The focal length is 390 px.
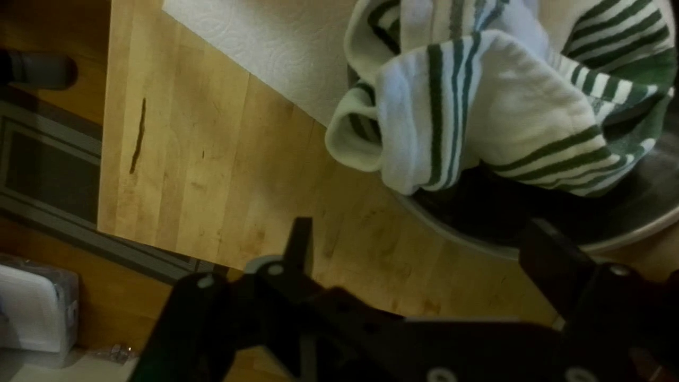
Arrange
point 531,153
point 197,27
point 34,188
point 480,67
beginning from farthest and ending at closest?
point 34,188 → point 197,27 → point 531,153 → point 480,67

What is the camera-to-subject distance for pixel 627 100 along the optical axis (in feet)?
0.716

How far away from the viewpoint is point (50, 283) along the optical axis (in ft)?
4.726

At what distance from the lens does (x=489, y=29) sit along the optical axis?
0.194 meters

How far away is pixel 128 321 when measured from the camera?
5.264 ft

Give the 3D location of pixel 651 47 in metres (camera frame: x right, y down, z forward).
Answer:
(0.195, -0.091, 0.245)

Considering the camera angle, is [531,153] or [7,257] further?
[7,257]

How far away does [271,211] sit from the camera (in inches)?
16.32

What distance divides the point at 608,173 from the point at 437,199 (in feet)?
0.358

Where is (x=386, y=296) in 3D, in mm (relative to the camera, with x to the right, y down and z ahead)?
(51, 117, 437)

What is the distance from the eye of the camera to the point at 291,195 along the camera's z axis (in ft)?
1.337

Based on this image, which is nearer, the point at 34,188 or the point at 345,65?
the point at 345,65

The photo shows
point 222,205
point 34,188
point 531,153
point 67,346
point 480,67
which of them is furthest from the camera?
point 67,346

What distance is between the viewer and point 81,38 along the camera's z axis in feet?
4.038

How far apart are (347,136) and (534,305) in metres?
0.329

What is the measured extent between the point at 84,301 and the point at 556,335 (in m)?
1.891

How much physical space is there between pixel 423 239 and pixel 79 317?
1.735 metres

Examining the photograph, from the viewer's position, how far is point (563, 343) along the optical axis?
3.09 inches

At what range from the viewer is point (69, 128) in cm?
132.7

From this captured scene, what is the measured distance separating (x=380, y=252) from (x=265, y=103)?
0.196 metres

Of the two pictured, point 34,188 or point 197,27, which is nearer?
point 197,27

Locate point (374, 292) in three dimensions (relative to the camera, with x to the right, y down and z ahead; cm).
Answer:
(3.6, 11.2, 43.6)

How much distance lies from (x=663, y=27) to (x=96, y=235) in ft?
5.511
